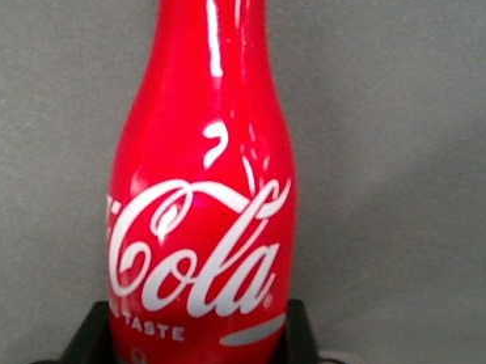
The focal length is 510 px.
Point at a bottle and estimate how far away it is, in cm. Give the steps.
Position in the image: (201, 203)
Edges: (113, 169), (294, 170)
Span in the image = √((294 - 113)² + (170 - 169)²) = 181 px
Actual span ≈ 4.4 cm
Distance from the camera = focal length × actual span / span in the image = 510 × 4.4 / 181 = 12.4 cm
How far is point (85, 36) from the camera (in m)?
0.160
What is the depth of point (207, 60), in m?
0.115
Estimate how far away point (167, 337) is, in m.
0.118
